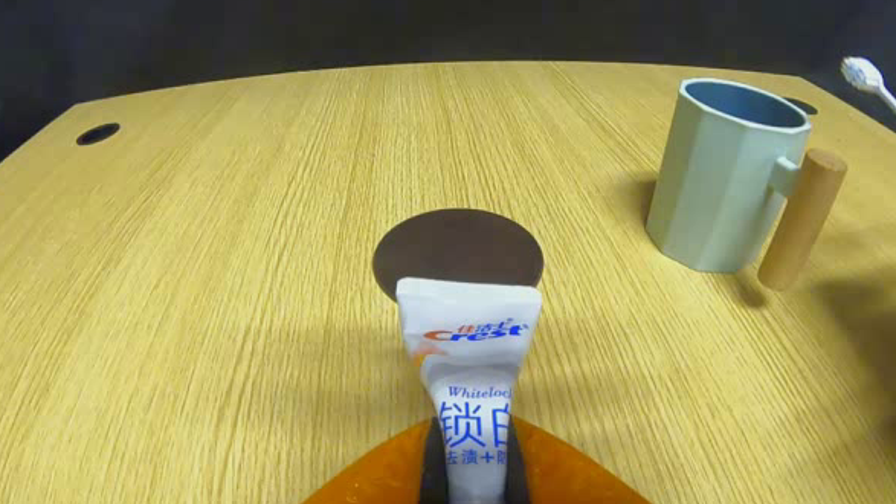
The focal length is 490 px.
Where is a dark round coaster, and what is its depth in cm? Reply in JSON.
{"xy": [458, 243], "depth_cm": 27.5}
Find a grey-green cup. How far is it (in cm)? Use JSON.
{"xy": [736, 144], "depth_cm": 20.0}
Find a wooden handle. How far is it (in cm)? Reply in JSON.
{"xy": [825, 167], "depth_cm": 16.4}
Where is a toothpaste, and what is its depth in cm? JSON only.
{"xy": [464, 319], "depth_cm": 15.4}
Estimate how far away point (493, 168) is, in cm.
35.0
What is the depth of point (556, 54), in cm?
55.8
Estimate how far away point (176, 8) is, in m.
0.439
